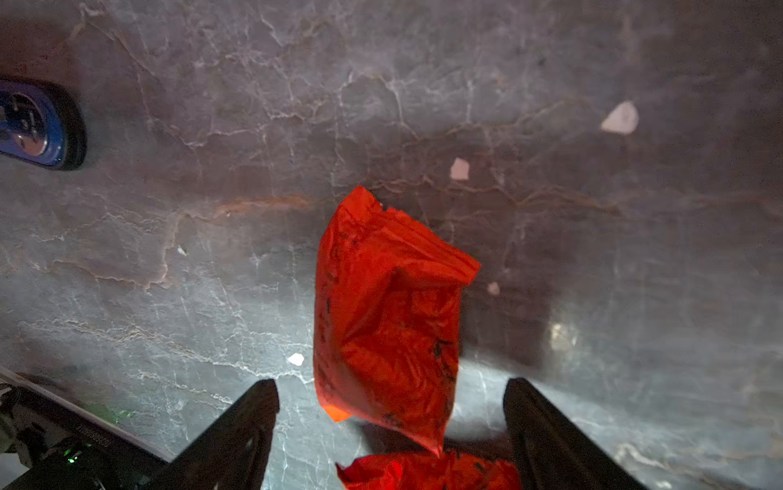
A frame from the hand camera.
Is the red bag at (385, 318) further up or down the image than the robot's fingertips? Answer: Up
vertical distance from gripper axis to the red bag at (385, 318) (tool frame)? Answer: Up 2.4cm
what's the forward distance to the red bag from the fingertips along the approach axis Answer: Around 1.1cm
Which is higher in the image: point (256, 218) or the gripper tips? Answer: Point (256, 218)
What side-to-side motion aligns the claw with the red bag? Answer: Left 0.1cm
